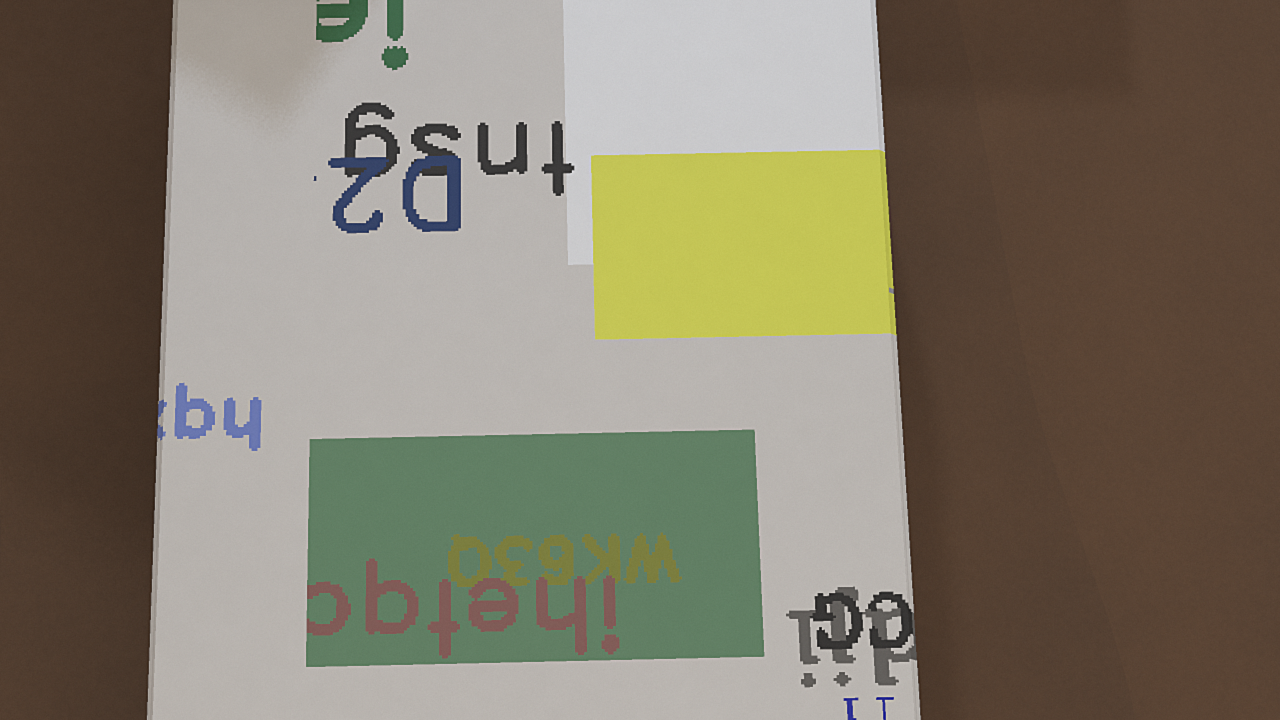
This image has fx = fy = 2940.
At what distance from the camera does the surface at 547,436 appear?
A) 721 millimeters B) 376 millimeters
B
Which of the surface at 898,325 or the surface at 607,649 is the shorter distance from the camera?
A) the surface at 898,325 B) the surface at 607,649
B
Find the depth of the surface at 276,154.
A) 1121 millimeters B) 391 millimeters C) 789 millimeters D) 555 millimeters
B
